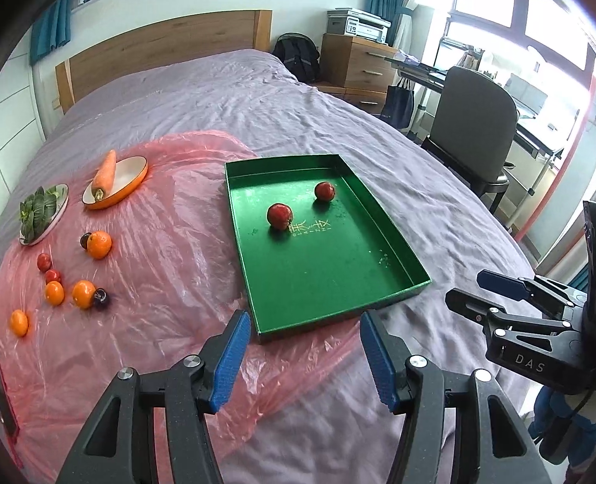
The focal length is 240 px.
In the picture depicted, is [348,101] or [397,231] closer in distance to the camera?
[397,231]

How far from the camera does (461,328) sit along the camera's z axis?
241mm

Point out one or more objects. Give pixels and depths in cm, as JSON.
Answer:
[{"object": "pink plastic sheet", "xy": [178, 232], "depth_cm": 30.0}]

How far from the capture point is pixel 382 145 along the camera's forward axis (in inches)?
21.46

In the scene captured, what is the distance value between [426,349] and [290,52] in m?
1.79

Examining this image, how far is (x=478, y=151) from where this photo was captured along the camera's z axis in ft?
2.47

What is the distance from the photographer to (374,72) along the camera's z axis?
1.38 m

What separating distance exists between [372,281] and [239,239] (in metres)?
0.18

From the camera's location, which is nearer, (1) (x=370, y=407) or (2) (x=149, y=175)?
(1) (x=370, y=407)

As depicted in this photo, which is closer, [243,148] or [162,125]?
[243,148]

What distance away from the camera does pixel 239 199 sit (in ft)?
1.21

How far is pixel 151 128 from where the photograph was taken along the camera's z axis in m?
0.57

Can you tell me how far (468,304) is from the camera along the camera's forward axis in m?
0.14

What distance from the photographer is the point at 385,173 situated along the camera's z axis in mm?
449

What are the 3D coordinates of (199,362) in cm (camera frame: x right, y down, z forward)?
(-3.6, 4.4, 7.3)

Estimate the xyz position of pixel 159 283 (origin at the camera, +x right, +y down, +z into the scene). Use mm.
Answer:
(-171, 49, 254)

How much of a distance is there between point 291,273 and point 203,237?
4.96 inches

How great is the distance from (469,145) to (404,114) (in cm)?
85.5
